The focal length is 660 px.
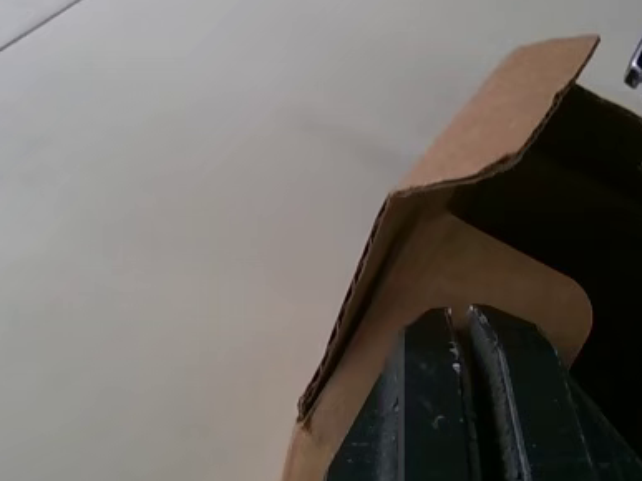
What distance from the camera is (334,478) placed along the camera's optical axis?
6.3 cm

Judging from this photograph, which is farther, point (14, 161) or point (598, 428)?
point (14, 161)

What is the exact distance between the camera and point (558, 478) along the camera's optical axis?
0.188 ft

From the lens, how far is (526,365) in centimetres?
7.1

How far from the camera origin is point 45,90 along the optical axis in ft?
0.799

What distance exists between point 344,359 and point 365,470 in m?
0.049

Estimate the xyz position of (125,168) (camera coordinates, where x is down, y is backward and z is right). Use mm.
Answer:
(-24, -227, -64)

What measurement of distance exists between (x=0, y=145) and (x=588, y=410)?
21.0 cm

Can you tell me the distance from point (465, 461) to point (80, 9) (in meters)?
0.266

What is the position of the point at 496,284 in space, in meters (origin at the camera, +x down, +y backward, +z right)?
(0.007, -0.106, 0.029)

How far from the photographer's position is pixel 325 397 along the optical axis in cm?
11.4

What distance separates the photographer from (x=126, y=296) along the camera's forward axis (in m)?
0.193

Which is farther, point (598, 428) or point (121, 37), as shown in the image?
point (121, 37)

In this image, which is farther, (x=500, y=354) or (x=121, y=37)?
(x=121, y=37)

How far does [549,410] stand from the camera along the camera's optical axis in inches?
2.52

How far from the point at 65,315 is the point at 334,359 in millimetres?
102

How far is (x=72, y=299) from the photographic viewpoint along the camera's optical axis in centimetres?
18.9

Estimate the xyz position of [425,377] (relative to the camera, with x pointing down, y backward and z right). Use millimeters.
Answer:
(15, -71, 12)

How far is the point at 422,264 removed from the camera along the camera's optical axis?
4.32 inches

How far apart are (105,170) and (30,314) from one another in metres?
0.060

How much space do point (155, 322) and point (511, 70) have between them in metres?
0.119
